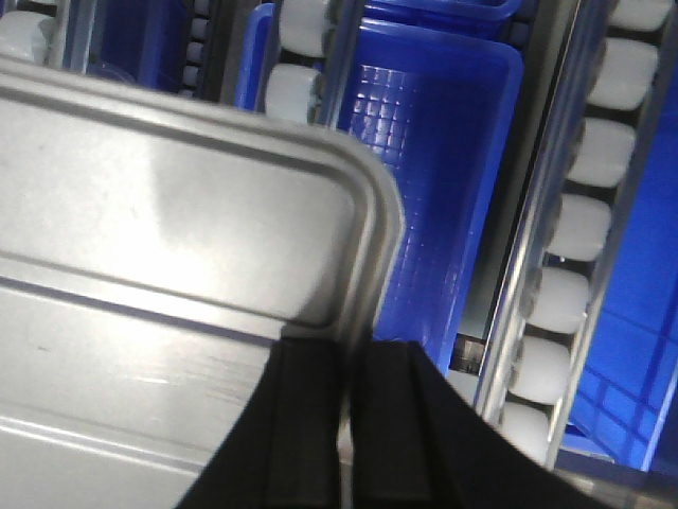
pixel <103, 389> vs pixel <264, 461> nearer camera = pixel <264, 461>
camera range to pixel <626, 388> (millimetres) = 462
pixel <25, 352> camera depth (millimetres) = 146
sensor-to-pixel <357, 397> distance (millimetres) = 98
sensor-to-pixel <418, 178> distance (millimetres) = 738
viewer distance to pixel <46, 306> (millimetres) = 140
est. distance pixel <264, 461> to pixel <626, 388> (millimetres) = 477
